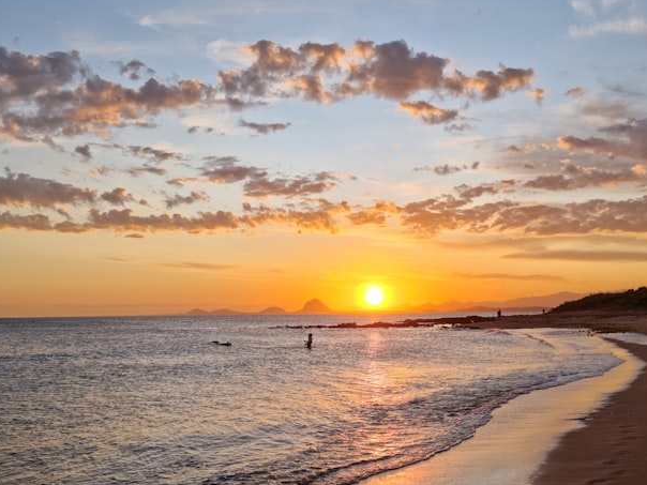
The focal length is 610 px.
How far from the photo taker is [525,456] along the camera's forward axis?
35.9 feet

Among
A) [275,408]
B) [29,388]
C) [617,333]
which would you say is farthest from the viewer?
[617,333]

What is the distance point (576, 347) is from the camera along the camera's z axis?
40699mm

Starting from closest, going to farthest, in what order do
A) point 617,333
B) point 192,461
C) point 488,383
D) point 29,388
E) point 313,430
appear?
point 192,461 < point 313,430 < point 488,383 < point 29,388 < point 617,333

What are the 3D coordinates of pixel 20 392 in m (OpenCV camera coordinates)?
(-12.88, 6.48, 26.52)

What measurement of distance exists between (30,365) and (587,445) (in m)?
40.2

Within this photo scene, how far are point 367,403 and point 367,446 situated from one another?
7.19 metres

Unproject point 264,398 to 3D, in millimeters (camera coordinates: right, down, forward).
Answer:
(-2152, 5763, 22173)

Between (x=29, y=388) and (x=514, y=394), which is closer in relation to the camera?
(x=514, y=394)

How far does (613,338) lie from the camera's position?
46785 millimetres

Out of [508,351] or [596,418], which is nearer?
[596,418]

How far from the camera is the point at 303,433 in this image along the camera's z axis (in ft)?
50.1

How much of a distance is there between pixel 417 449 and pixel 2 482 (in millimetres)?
8045

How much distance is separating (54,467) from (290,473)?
4986 millimetres

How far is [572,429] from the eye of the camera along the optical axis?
13.0 meters

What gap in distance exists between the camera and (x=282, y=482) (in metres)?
10.5

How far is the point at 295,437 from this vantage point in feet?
48.3

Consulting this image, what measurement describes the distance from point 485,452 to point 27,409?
16265mm

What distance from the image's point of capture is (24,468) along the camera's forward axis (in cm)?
1235

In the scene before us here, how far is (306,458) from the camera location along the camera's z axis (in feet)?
40.6

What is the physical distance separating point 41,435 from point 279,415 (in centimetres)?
636

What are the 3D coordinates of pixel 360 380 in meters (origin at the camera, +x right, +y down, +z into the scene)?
(1.76, 6.56, 28.39)

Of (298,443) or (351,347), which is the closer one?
(298,443)
